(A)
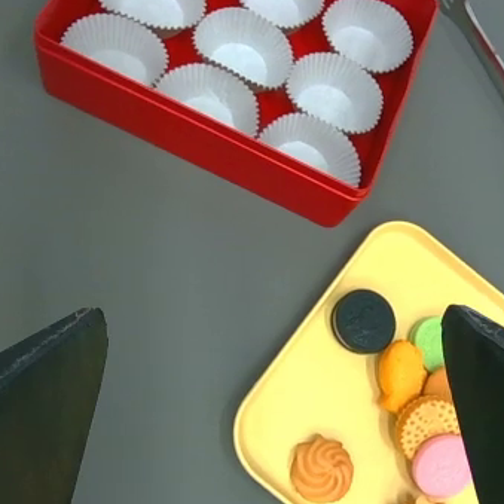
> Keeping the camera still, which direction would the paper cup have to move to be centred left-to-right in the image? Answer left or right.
left
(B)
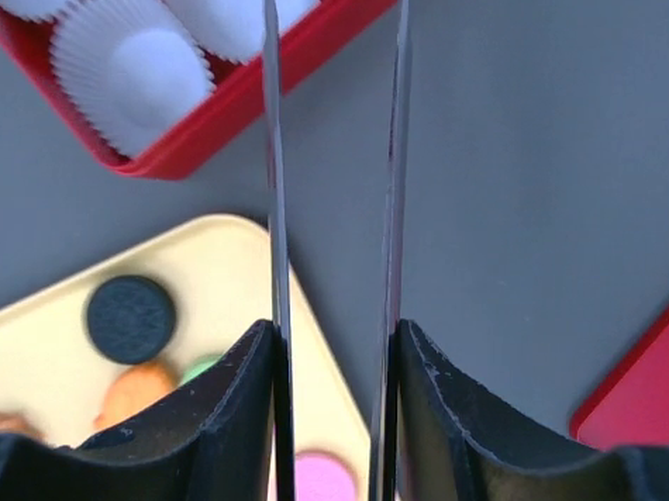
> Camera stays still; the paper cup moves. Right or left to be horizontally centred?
right
